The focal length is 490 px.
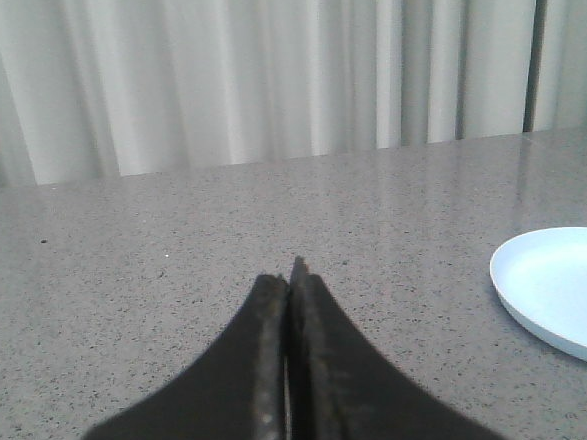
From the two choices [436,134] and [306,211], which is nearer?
[306,211]

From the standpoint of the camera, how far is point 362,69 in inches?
29.50

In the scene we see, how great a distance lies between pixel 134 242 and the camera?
0.559m

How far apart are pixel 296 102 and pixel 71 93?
336mm

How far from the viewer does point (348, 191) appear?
64.4 cm

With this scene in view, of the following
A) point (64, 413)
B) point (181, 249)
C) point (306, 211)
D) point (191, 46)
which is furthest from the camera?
point (191, 46)

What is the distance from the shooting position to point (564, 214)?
1.764ft

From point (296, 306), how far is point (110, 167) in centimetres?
73.4

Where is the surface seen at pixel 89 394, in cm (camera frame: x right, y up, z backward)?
(-14.3, -12.2, -35.2)

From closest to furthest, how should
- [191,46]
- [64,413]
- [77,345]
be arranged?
[64,413] < [77,345] < [191,46]

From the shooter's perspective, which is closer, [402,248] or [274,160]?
[402,248]

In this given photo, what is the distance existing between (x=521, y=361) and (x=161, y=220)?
0.426 metres

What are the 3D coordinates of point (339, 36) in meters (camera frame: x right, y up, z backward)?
(0.069, 0.273, -0.721)

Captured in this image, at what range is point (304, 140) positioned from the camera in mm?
785

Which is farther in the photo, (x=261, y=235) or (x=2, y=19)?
(x=2, y=19)

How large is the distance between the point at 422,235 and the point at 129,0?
504 mm

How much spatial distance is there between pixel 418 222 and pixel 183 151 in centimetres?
41.0

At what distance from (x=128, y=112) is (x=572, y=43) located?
69.7 centimetres

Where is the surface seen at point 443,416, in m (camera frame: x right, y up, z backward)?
(0.020, -0.026, -0.067)

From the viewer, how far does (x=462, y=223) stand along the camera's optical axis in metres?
0.537

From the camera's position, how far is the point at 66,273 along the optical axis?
0.508m

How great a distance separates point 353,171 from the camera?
710 millimetres

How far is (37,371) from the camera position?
378 millimetres
